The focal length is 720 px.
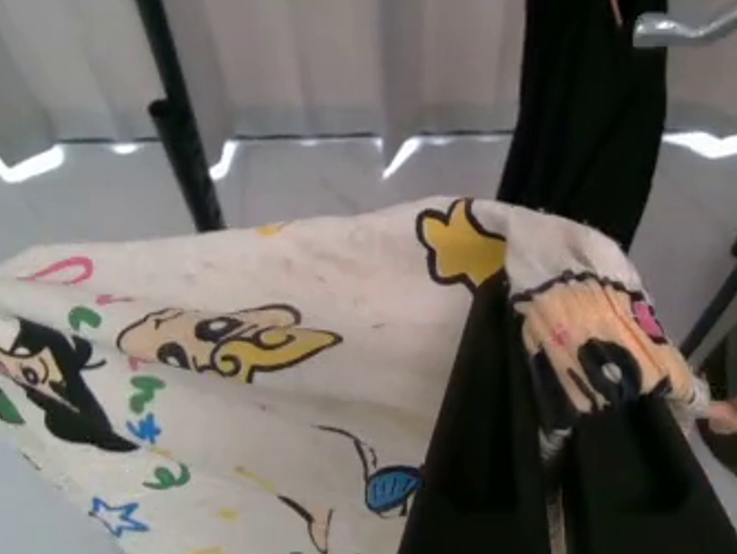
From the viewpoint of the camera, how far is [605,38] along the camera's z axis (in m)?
0.616

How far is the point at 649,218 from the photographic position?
158.4 cm

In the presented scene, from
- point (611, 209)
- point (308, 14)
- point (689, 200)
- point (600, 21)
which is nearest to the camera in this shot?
point (600, 21)

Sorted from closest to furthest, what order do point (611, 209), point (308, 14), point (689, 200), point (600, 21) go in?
point (600, 21) → point (611, 209) → point (308, 14) → point (689, 200)

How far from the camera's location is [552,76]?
27.20 inches

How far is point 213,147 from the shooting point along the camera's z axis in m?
1.620

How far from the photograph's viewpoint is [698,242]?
60.88 inches

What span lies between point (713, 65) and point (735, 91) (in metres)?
0.123

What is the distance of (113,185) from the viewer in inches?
64.04

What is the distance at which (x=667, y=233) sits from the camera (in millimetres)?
1566

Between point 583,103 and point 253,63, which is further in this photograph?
point 253,63

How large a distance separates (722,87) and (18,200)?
1556mm

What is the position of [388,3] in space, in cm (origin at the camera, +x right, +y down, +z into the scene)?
(4.2, -49.8, 133.7)

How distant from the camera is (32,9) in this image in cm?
139.8

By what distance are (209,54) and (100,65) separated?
217mm

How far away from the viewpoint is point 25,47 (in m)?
1.471

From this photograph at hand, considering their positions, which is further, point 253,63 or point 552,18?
point 253,63

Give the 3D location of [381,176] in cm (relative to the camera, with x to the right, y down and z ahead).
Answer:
(3.8, -22.5, 164.3)

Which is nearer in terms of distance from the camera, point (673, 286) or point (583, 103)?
point (583, 103)

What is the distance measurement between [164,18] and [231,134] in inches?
40.14

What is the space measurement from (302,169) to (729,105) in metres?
1.016

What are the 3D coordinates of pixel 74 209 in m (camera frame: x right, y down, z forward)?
(-0.600, -0.137, 1.595)

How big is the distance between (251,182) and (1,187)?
1.665 ft
